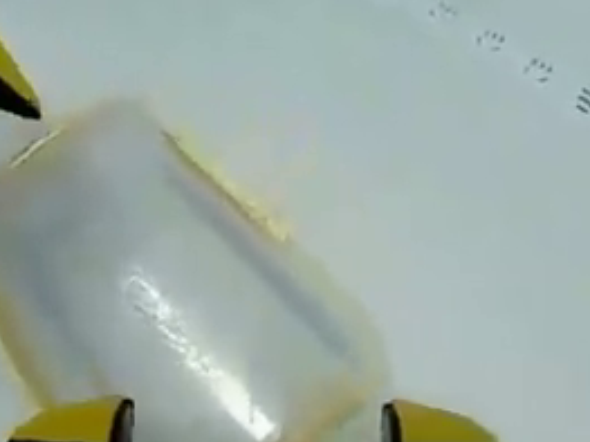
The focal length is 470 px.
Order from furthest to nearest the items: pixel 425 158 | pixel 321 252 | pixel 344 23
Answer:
1. pixel 344 23
2. pixel 425 158
3. pixel 321 252

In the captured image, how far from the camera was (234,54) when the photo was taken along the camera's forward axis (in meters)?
0.318

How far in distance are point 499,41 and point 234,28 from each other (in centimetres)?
20.2

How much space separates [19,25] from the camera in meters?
0.366

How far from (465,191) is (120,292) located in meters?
0.199

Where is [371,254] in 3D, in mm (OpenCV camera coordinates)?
(40, 18, 244)

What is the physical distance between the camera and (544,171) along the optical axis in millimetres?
260

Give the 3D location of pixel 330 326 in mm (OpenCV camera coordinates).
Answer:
(18, 52, 228)

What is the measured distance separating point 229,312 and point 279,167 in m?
0.089

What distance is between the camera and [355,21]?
328 millimetres

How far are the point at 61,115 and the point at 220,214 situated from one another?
0.492 ft

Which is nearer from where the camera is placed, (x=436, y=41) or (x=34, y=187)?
(x=34, y=187)

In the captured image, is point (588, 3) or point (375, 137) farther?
point (588, 3)

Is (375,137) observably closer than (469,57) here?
Yes

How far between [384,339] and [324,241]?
2.41 inches

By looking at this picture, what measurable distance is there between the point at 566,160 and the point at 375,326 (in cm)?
16.3

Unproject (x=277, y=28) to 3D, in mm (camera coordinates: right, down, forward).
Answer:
(-12, -142, 330)

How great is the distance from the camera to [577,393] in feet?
0.656

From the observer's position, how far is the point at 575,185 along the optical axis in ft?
0.835

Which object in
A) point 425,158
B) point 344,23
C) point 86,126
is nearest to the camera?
point 425,158

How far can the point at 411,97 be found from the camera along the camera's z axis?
29.1 centimetres

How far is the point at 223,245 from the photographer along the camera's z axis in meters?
0.251

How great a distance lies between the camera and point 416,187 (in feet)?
0.855
